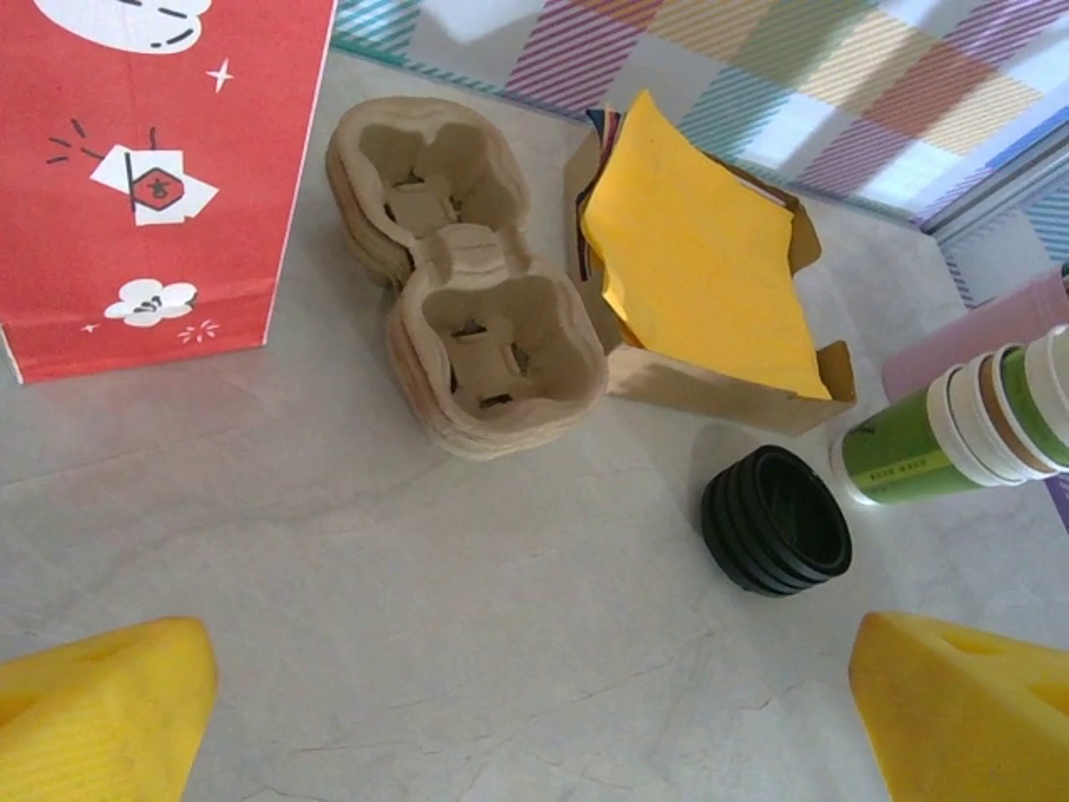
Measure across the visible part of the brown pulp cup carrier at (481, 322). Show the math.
True span ≈ 21.6 cm
Endpoints: (377, 98), (538, 444)
Apparent span = √((538 − 377)² + (444 − 98)²) = 382 px
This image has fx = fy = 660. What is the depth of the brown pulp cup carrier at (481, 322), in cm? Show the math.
Depth = focal length × true span ÷ apparent span = 660 × 21.6 ÷ 382 = 37.3 cm
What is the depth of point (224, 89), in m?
0.206
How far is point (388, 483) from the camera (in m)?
0.358
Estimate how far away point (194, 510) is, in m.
0.309
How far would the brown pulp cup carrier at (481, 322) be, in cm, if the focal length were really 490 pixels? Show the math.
Depth = focal length × true span ÷ apparent span = 490 × 21.6 ÷ 382 = 27.7 cm
